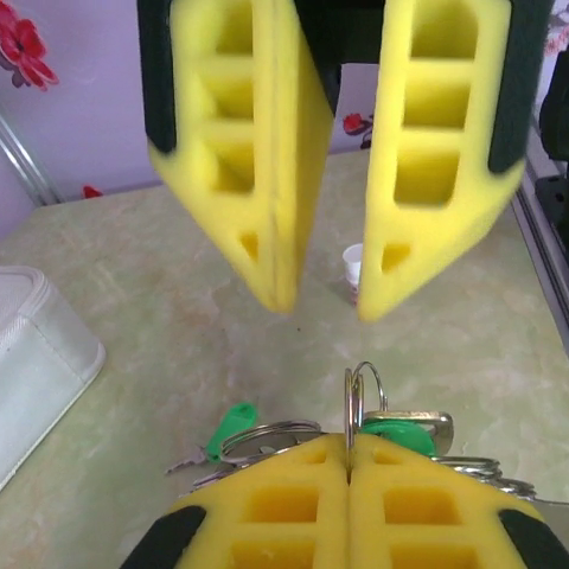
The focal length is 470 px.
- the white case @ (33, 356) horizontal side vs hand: Left
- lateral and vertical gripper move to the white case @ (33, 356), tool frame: Left: 23 centimeters; down: 14 centimeters
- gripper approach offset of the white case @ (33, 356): 20 centimeters
